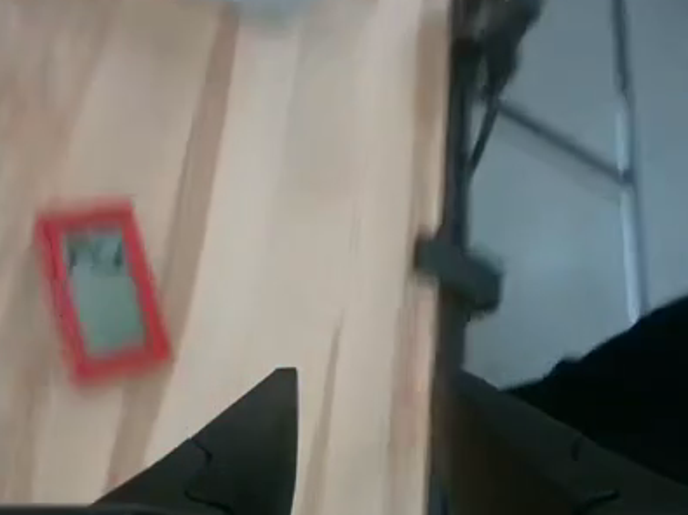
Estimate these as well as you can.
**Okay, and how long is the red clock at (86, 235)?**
0.063m

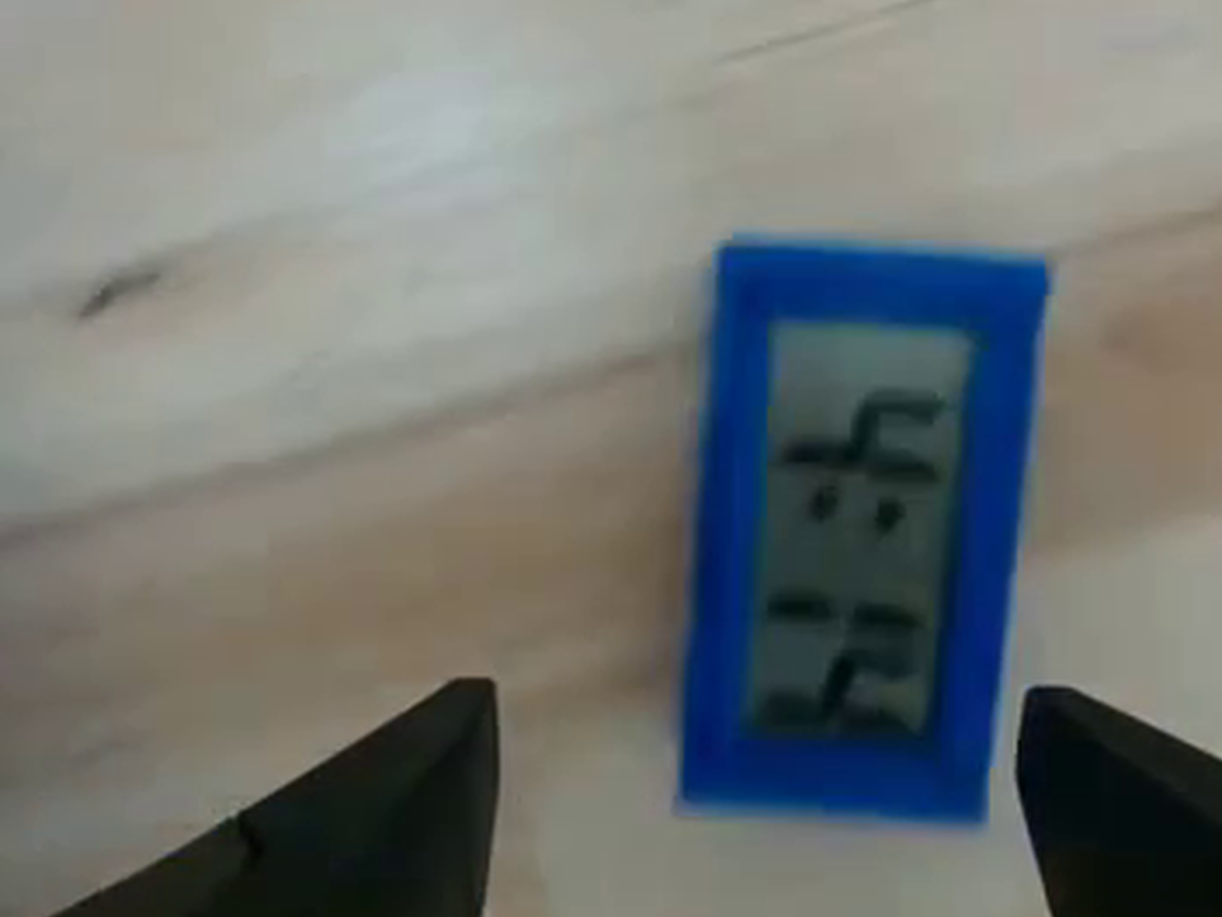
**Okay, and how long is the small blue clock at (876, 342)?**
0.062m

